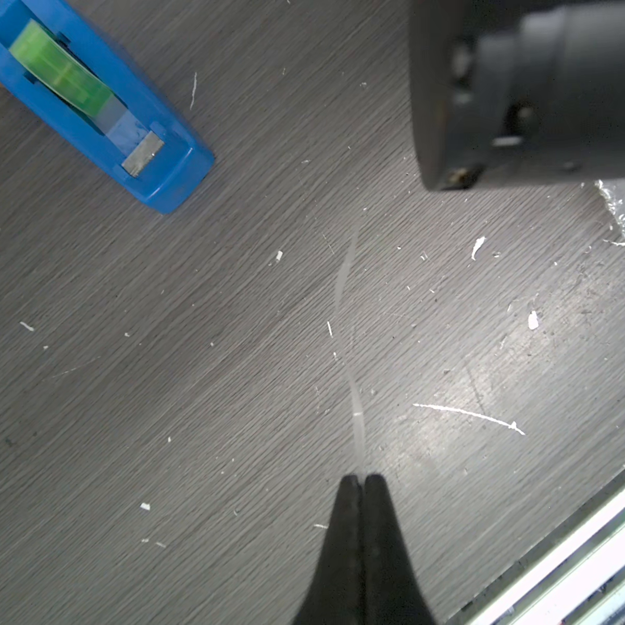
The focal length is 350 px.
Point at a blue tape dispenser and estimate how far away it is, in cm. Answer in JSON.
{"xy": [77, 81], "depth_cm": 18.4}
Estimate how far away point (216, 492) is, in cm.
23.7
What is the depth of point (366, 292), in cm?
23.5
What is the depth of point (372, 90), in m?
0.231
